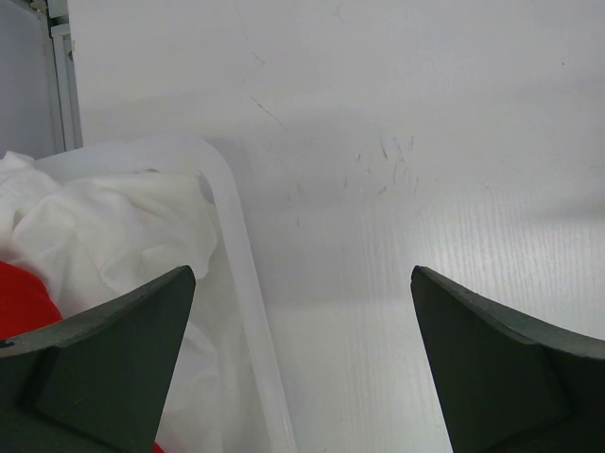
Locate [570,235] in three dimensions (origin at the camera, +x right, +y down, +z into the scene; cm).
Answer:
(18.6, 0.2, 25.7)

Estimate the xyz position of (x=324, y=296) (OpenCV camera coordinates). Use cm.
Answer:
(1.6, 5.1, 29.5)

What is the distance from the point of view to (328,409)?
0.979 feet

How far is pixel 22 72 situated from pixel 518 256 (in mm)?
477

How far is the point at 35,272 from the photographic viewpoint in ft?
0.600

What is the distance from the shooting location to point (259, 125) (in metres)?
0.300

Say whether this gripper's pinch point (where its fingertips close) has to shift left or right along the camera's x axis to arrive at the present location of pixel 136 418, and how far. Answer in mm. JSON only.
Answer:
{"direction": "left", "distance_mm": 45}

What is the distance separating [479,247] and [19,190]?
0.287 metres

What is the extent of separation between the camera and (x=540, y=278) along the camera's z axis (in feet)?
0.859

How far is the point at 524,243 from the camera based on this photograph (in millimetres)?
263

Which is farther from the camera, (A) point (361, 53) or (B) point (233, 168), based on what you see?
(B) point (233, 168)

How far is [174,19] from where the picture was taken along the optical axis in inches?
12.24

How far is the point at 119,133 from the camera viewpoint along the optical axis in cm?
32.6

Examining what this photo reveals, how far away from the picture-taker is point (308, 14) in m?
0.288

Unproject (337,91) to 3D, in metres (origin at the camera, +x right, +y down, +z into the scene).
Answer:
(0.026, -0.109, 0.286)

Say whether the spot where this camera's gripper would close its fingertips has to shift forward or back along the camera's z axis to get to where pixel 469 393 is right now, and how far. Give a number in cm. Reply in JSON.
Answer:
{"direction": "back", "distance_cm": 5.1}

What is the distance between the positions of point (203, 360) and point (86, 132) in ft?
0.831

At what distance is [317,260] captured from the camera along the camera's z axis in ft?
0.967

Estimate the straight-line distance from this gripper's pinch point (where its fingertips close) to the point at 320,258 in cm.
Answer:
14.6

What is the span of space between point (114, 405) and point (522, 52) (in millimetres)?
311

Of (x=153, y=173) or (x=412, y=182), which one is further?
(x=412, y=182)

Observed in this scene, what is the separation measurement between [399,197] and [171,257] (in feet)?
0.552

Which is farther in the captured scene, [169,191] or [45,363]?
[169,191]

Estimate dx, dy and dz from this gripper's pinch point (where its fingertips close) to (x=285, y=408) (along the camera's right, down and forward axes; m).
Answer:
(-0.009, 0.077, 0.047)

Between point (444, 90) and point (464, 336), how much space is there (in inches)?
8.76

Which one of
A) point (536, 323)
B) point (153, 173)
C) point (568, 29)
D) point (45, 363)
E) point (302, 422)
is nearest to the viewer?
point (45, 363)

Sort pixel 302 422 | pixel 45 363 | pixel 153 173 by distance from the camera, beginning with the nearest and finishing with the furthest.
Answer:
pixel 45 363 < pixel 153 173 < pixel 302 422
